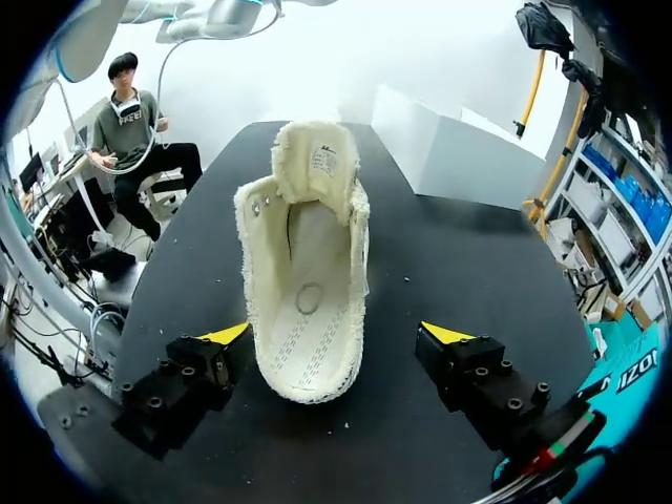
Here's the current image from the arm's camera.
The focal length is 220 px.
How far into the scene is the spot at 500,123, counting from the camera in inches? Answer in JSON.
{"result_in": 46.0}
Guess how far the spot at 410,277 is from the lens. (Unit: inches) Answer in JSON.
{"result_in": 9.0}
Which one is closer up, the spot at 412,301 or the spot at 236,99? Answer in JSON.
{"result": "spot at 412,301"}
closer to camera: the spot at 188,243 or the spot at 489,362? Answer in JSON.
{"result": "spot at 489,362"}
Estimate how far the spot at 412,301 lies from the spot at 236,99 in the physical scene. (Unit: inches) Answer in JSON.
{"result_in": 63.6}
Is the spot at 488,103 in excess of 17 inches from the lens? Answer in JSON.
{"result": true}
